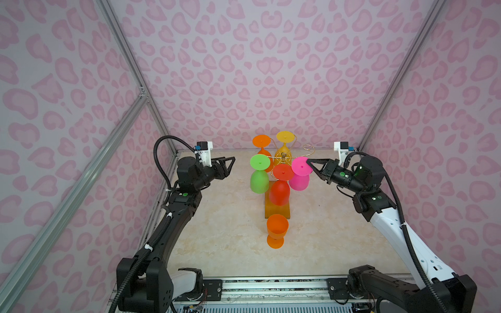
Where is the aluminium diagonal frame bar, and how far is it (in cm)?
(48, 230), 50.4 cm
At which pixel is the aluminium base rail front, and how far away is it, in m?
(314, 290), 0.764 m
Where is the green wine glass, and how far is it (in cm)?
(258, 177), 77.1 cm
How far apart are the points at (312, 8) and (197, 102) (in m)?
0.65
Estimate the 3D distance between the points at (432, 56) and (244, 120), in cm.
84.6
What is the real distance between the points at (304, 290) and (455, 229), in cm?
57.9
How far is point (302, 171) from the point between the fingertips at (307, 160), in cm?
4.7
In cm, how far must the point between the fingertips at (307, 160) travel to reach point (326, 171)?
9.7
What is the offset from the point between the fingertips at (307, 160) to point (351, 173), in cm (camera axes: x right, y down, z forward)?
12.0, 4.4, -8.0
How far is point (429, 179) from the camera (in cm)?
79.2
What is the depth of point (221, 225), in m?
0.92
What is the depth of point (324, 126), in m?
1.15
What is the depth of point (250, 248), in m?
0.85
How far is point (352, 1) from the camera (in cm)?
72.1
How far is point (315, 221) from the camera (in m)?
0.93
